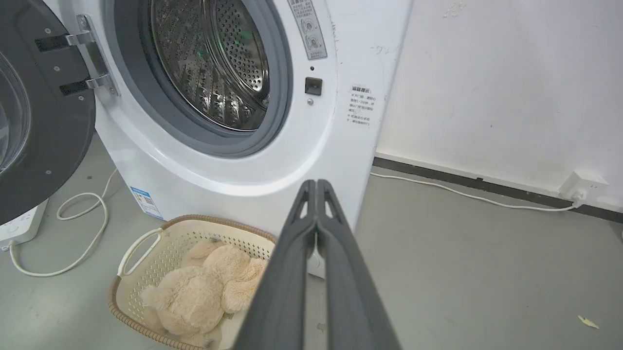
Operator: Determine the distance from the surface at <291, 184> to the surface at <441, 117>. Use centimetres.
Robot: 61.9 centimetres
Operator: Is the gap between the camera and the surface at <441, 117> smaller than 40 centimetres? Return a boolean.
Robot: false
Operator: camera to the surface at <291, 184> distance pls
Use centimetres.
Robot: 41.1 centimetres
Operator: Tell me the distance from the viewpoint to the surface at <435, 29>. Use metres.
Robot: 0.641 metres
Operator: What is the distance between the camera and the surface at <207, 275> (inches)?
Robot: 18.7 inches
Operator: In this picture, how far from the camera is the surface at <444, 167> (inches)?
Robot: 33.9 inches
